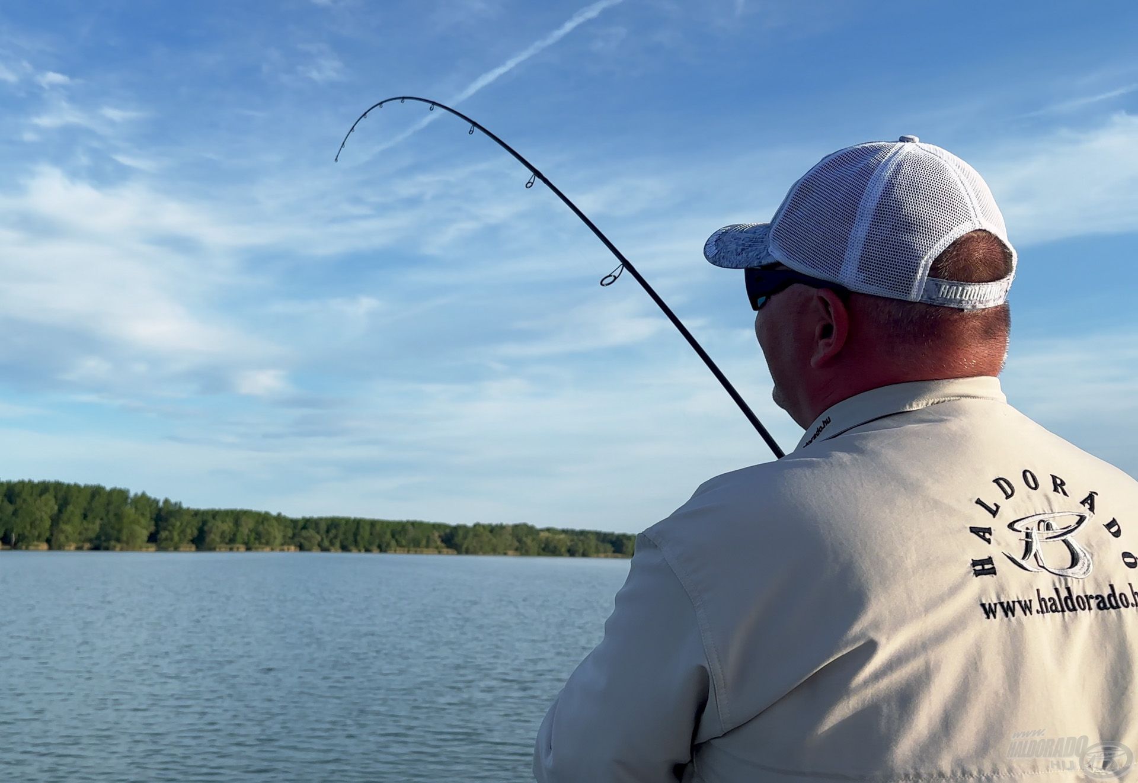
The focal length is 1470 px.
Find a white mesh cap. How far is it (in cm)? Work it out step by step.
Location: (876, 225)
Edge pixels: (712, 234), (1001, 218)
Apparent span = √((1001 - 712)² + (234 - 218)²) = 289 px
Physical span ≈ 26.4 cm
Depth = focal length · physical span / apparent span = 1470 · 26.4 / 289 = 134.3 cm
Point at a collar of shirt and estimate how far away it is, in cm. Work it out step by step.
Location: (895, 405)
Edge pixels: (806, 430), (997, 379)
Apparent span = √((997 - 806)² + (430 - 379)²) = 198 px
Physical span ≈ 17.5 cm
Depth = focal length · physical span / apparent span = 1470 · 17.5 / 198 = 129.9 cm
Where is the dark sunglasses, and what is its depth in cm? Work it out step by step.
Location: (779, 282)
Edge pixels: (747, 284), (846, 289)
Apparent span = √((846 - 747)² + (289 - 284)²) = 99 px
Physical span ≈ 9.6 cm
Depth = focal length · physical span / apparent span = 1470 · 9.6 / 99 = 142.5 cm
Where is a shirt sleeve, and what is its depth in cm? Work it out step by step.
Location: (634, 687)
Edge pixels: (595, 781), (677, 578)
Apparent span = √((677 - 595)² + (781 - 578)²) = 219 px
Physical span ≈ 18.1 cm
Depth = focal length · physical span / apparent span = 1470 · 18.1 / 219 = 121.5 cm
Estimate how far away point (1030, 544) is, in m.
1.217
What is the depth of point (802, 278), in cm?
138.2
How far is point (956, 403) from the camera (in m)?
1.286
